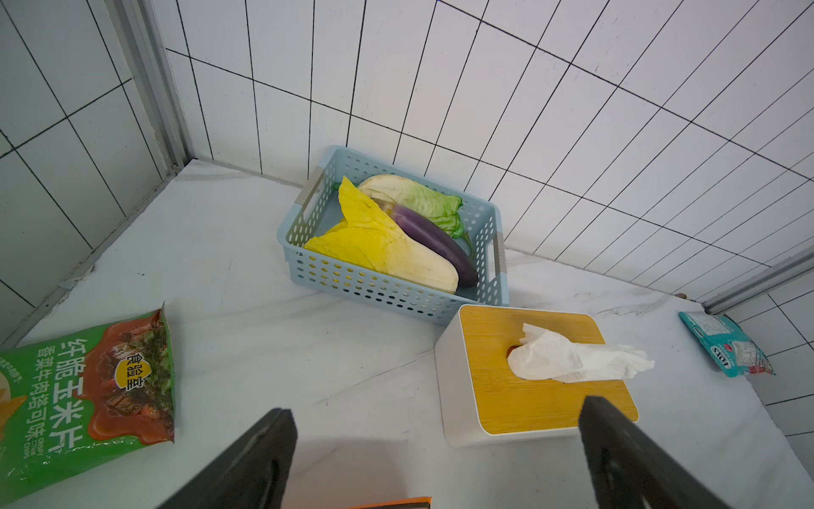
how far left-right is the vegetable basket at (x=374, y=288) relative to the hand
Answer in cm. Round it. 6 cm to the left
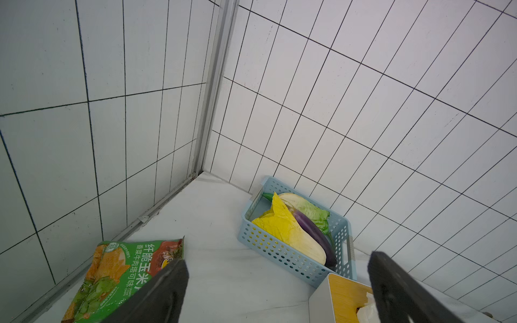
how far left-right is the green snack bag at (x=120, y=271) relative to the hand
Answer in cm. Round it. 24 cm to the left
